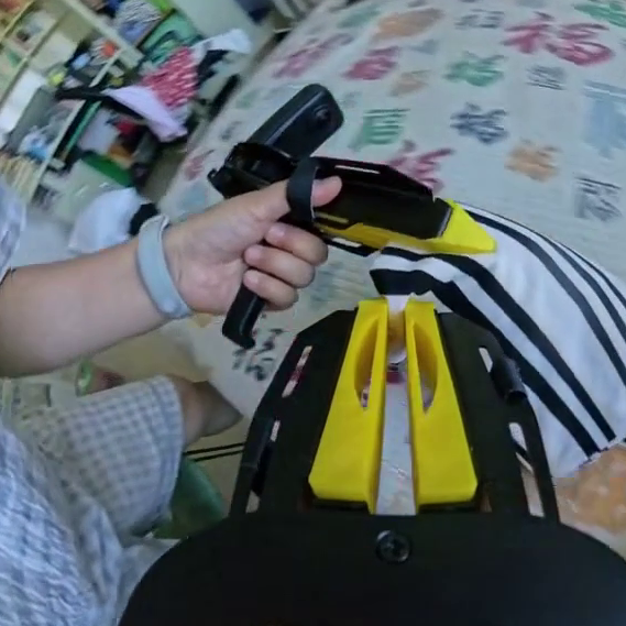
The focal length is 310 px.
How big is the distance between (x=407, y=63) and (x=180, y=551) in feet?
2.451

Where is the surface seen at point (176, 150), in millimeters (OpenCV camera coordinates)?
(-1221, -1328, 2352)

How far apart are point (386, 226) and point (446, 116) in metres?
0.408

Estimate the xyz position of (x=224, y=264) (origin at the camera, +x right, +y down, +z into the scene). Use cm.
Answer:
(-6.1, -3.2, 21.2)

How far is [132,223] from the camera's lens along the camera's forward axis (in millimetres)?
695

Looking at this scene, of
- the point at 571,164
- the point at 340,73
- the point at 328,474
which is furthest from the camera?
the point at 340,73

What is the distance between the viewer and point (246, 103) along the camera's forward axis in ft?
2.699

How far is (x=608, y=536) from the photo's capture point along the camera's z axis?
17.1 centimetres

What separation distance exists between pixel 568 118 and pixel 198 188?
0.830 meters

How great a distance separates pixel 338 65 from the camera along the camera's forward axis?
0.627 meters

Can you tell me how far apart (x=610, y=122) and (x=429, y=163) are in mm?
291

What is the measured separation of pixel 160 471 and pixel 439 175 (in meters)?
0.659

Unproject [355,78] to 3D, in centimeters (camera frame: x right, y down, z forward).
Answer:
(6.4, -51.6, 56.8)

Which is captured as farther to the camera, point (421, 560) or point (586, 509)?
point (586, 509)

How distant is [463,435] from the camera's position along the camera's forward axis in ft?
0.206

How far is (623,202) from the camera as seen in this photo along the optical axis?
0.762ft

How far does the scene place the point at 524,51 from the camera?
13.83 inches

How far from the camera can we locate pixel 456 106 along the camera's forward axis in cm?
40.2

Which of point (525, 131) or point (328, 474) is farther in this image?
point (525, 131)

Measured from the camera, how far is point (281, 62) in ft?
2.717

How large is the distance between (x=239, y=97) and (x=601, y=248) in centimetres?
106.1

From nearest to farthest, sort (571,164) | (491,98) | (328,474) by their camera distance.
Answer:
(328,474) → (571,164) → (491,98)

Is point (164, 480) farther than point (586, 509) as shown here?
Yes
